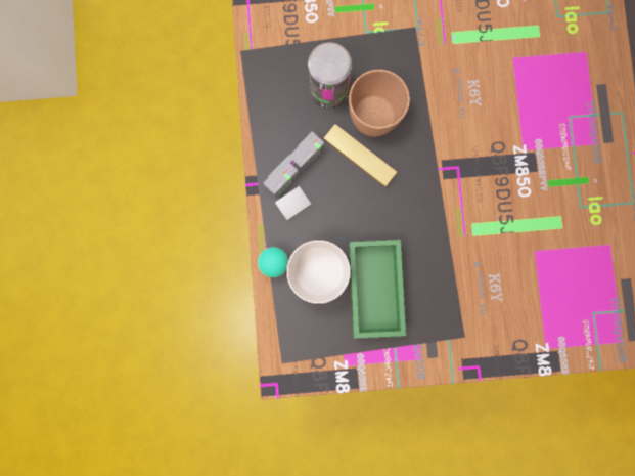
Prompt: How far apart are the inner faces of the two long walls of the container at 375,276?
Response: 8 cm.

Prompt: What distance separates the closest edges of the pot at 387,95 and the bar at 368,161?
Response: 2 cm.

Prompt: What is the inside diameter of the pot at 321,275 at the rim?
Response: 11 cm.

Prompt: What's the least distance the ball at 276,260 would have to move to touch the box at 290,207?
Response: 6 cm.

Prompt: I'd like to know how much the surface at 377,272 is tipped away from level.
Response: 0 degrees.

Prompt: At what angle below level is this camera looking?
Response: 85 degrees.

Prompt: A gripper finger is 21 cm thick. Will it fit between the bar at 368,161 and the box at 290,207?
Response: No.

